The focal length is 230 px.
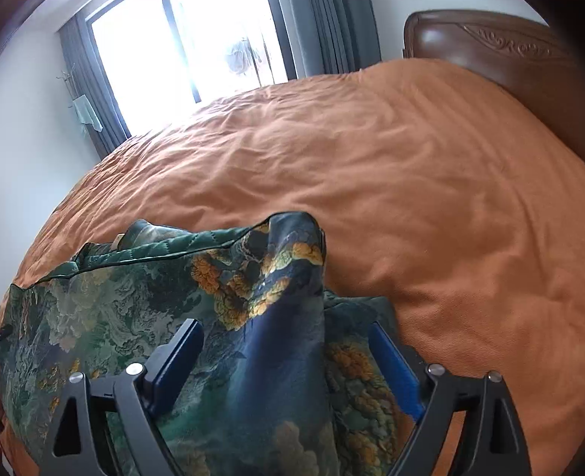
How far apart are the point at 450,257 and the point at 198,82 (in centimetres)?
260.7

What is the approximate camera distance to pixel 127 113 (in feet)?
6.004

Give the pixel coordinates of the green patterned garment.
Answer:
(111, 297)

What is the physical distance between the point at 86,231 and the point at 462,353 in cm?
59.9

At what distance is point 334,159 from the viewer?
1.067 feet

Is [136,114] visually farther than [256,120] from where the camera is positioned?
Yes

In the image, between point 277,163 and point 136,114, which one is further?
point 136,114

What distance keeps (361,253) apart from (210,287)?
12.2cm

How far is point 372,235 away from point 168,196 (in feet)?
0.983

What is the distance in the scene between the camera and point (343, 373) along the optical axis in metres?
0.113

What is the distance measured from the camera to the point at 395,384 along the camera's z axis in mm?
72

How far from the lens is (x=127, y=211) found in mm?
330

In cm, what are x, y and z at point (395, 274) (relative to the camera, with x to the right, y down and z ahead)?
(8.1, 2.7, 16.8)

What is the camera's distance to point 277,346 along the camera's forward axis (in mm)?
93

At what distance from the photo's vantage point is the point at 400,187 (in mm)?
244

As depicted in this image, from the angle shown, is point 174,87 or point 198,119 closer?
point 198,119

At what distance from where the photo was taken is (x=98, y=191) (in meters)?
0.514

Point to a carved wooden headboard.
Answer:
(507, 58)

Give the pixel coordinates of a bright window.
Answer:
[183, 51]

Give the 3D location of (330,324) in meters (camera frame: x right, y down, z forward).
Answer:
(0.024, 0.052, 0.133)
